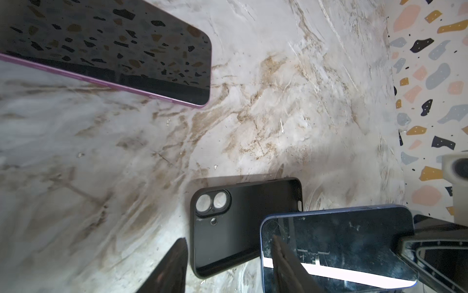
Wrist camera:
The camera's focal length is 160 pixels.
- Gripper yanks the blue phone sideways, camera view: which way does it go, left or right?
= left
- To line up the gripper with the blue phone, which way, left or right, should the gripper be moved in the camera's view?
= right
